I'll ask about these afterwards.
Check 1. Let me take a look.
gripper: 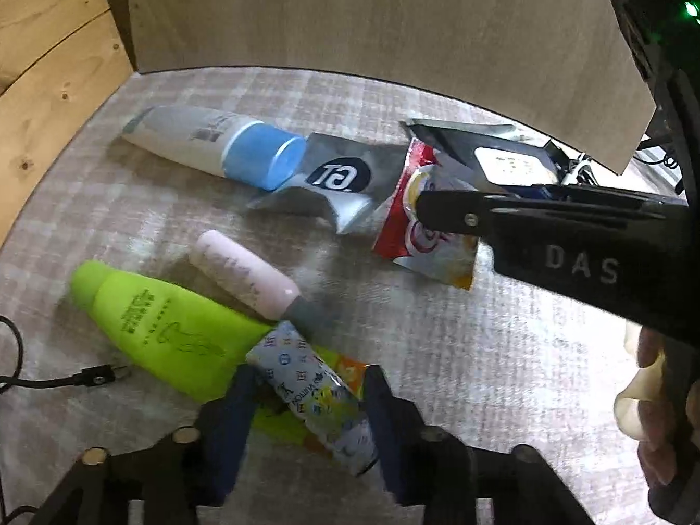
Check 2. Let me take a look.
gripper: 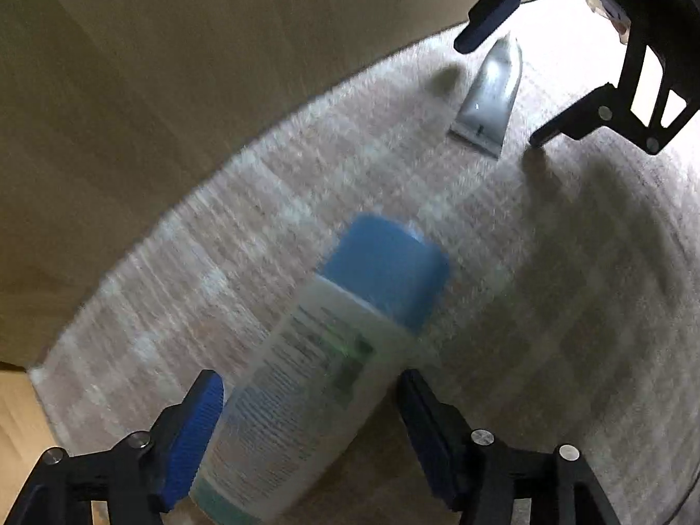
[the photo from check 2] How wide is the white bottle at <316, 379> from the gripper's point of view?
4.5 centimetres
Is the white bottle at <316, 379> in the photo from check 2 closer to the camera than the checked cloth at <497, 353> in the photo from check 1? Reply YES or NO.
YES
